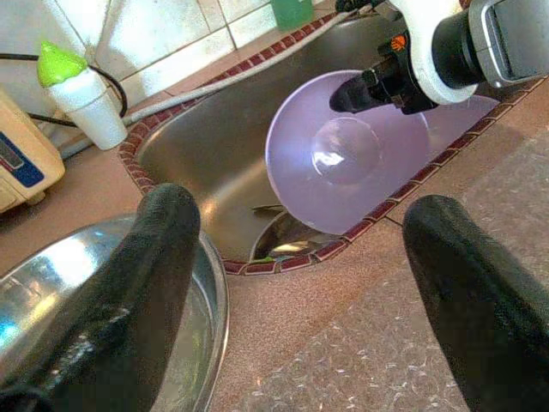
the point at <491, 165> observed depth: 208mm.
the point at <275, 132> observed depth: 325mm.
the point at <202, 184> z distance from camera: 454mm.
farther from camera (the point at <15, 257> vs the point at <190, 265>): The point at <15, 257>.
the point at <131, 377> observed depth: 63mm.
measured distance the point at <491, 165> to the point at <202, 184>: 335mm.
